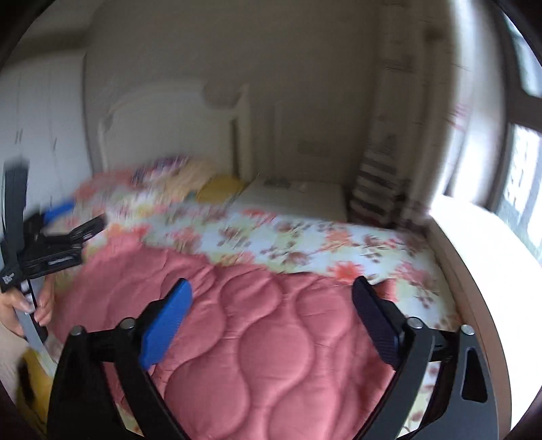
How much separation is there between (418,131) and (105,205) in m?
1.030

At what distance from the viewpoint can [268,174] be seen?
4.067ft

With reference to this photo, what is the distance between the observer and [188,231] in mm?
503

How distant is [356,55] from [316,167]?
709 millimetres

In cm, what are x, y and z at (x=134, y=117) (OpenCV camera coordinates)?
(-105.5, -80.7, 119.2)

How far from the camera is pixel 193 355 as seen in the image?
0.209m

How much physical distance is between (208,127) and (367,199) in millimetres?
982

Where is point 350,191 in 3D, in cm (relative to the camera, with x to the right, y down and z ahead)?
(44.9, -18.7, 115.0)

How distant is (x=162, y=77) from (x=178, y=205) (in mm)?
1133

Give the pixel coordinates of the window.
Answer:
[522,176]

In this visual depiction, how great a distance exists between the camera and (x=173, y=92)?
1.054 m

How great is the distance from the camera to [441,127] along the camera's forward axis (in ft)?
1.111

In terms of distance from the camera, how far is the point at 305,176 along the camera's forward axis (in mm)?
1200

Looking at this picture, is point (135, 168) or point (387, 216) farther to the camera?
point (135, 168)

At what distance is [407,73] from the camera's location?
1.761ft

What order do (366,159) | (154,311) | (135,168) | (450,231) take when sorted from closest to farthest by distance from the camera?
(154,311)
(450,231)
(366,159)
(135,168)

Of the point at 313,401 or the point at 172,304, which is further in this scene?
the point at 313,401

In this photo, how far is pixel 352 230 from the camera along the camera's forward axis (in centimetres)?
50.6
